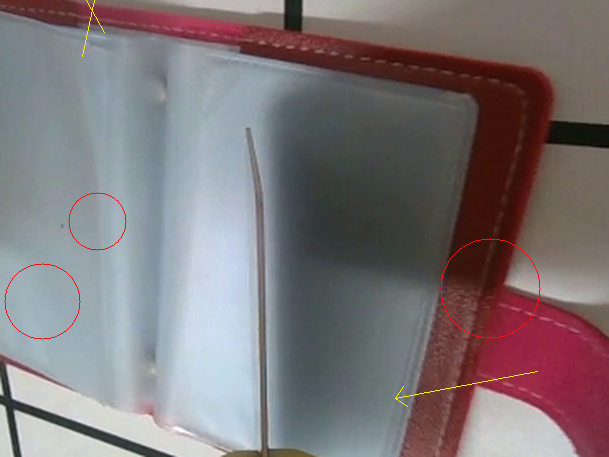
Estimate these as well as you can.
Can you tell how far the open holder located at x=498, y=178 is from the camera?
I'd estimate 11.9cm.
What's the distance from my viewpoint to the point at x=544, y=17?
11.0cm, roughly.
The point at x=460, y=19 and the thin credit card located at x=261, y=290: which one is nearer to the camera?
It looks like the point at x=460, y=19 is nearer.
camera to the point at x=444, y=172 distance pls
12.2cm.
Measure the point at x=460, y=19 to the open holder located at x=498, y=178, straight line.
I get 2.9cm.
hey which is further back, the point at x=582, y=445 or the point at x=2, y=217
The point at x=2, y=217, I'd say.
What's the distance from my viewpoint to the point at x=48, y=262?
Close to 16.2cm.
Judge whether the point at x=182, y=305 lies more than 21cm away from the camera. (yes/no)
no
